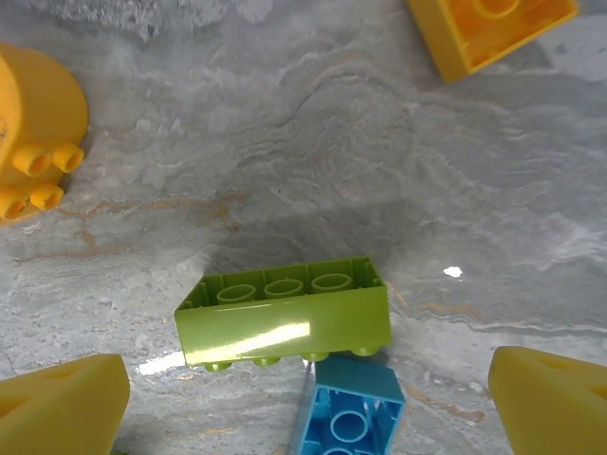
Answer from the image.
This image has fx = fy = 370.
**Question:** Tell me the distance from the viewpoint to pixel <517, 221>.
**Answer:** 134 millimeters

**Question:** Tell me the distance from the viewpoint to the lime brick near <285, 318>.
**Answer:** 109 millimeters

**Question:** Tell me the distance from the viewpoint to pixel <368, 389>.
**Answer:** 126 millimeters

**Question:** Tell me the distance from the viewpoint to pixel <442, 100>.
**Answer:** 125 millimeters

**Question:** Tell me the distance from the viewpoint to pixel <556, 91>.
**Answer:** 124 millimeters

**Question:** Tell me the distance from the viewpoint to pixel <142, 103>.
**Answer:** 126 millimeters

